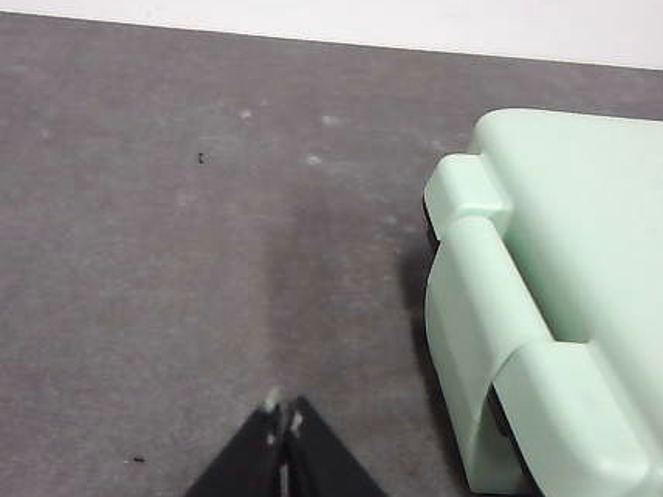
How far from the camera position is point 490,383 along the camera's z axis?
0.227m

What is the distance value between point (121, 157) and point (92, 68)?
163 millimetres

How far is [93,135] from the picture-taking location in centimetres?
46.1

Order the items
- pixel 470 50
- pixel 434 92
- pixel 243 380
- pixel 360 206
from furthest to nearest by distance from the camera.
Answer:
pixel 470 50 → pixel 434 92 → pixel 360 206 → pixel 243 380

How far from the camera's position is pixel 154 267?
13.68 inches

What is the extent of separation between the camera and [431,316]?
0.993ft

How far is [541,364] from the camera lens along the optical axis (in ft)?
0.687

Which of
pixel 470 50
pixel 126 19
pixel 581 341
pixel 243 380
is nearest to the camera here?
pixel 581 341

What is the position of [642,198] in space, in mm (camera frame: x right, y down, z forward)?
(118, -19, 280)

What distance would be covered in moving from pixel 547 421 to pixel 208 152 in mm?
319

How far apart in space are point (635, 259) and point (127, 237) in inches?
9.54

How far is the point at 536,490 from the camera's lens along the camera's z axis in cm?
19.4

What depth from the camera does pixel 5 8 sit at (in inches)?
25.58

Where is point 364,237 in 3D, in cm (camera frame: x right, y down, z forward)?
(1.9, -0.6, 39.7)

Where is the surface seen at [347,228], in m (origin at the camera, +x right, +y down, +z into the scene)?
(0.009, -0.012, 0.403)

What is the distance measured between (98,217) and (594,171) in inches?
9.77

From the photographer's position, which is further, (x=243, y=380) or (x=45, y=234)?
(x=45, y=234)

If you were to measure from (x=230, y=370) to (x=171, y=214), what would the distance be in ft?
0.423

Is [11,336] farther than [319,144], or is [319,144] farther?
[319,144]

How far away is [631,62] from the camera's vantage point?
2.445 feet

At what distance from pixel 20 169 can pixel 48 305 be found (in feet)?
0.446

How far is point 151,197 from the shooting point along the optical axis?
402mm
